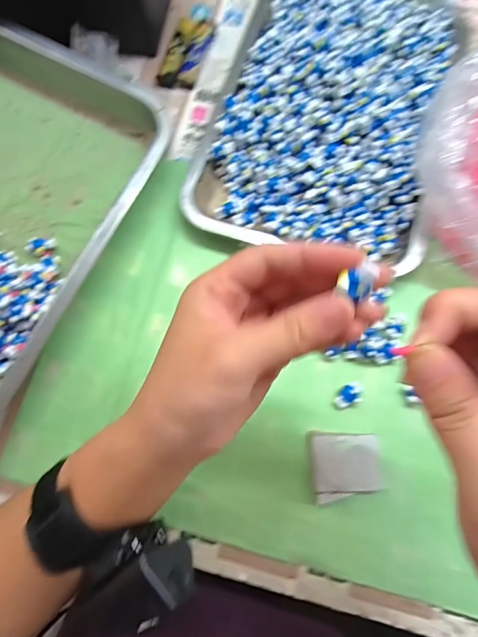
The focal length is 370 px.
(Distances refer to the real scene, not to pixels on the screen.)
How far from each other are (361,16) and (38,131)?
323mm

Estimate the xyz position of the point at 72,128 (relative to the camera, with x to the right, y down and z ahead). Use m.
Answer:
(-0.160, -0.182, 0.352)

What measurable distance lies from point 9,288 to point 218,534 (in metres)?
0.247

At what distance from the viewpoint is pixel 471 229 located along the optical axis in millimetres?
271

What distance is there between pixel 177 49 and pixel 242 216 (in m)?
0.200

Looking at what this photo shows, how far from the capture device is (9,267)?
0.305 meters

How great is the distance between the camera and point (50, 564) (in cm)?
19.4

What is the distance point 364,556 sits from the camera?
0.263m

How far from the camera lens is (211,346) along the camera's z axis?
158mm

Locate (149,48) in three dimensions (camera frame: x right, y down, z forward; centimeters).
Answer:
(-9.2, -27.5, 37.5)

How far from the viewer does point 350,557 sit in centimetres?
26.3

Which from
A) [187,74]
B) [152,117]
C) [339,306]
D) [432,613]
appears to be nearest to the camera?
[339,306]

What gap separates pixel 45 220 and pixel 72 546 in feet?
0.869

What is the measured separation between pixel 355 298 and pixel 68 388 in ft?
0.814

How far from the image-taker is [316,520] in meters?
0.272

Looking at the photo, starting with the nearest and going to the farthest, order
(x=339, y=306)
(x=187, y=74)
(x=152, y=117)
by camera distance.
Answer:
(x=339, y=306) → (x=152, y=117) → (x=187, y=74)

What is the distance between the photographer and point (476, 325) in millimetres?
139

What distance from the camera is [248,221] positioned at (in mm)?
319

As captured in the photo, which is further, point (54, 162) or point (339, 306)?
point (54, 162)

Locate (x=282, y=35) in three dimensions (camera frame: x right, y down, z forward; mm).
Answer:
(41, -264, 343)

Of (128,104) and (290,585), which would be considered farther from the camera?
(128,104)

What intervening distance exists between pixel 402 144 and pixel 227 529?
1.123 feet

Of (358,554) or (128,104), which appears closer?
(358,554)
